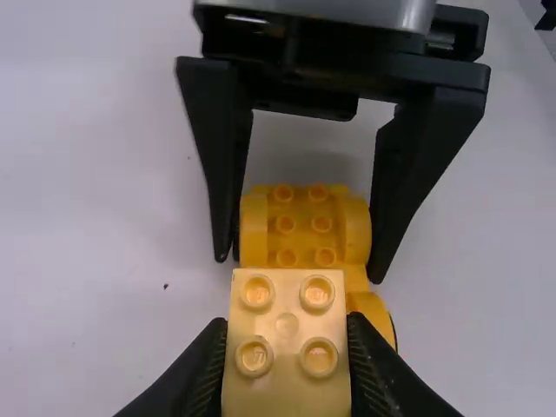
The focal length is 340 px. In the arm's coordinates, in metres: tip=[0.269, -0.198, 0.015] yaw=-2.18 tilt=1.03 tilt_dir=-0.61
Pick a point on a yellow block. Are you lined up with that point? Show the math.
Yellow block: at (287, 368)
Where the gripper would land if lowered vertically: (287, 334)
Gap right in the picture ≈ 0.000 m
Gap up in the picture ≈ -0.010 m
Picture right, in the arm's axes = (cos(yaw), sin(yaw)) = (cos(-2.18), sin(-2.18)) = (-0.572, -0.820)
Picture up, in the arm's axes = (-sin(yaw), cos(yaw)) = (0.820, -0.572)
Move = gap right * picture right + gap up * picture up = 0.000 * (-0.572, -0.820) + (-0.010) * (0.820, -0.572) = (-0.008, 0.006) m
Goal = tip + move = (0.269, -0.198) + (-0.008, 0.006) = (0.261, -0.192) m
Length of the move = sqrt((-0.008)^2 + 0.006^2) = 0.010 m
Lined up (within 0.02 m)? 0.010 < 0.02, so yes
